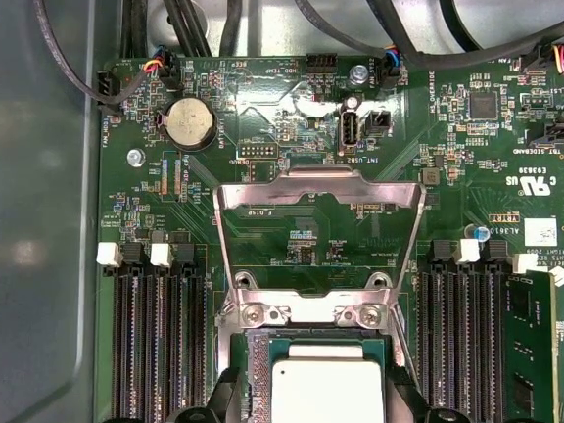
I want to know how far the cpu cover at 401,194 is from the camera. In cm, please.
15.9 cm.

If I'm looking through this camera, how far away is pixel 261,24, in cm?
18.3 cm.

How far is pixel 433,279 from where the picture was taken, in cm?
15.4 cm.

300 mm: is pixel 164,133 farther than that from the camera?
No.

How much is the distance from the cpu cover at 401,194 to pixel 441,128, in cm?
3.3 cm.

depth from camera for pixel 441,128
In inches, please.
6.4 in.

